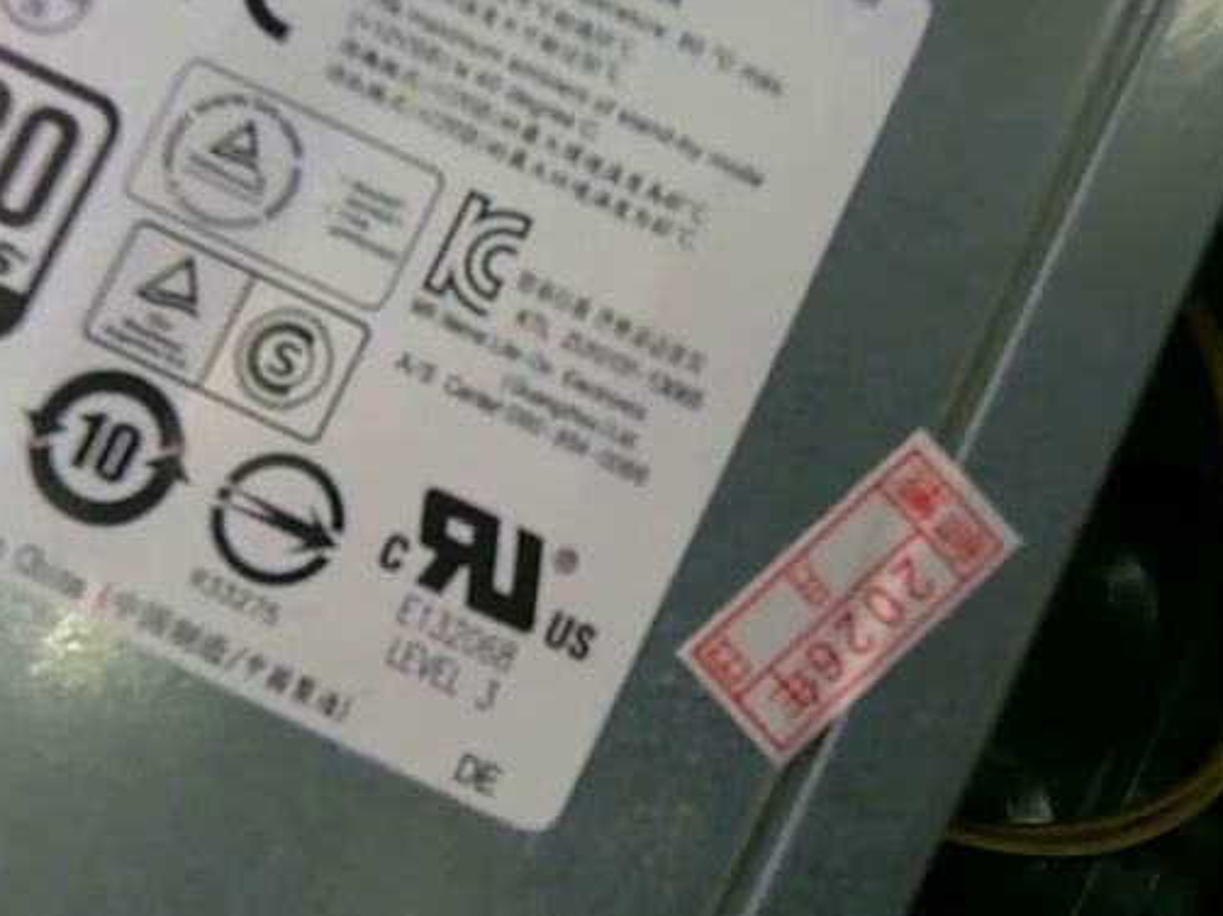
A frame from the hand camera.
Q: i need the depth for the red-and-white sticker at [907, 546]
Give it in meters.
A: ~0.043 m
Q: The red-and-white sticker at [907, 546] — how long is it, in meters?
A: ~0.015 m
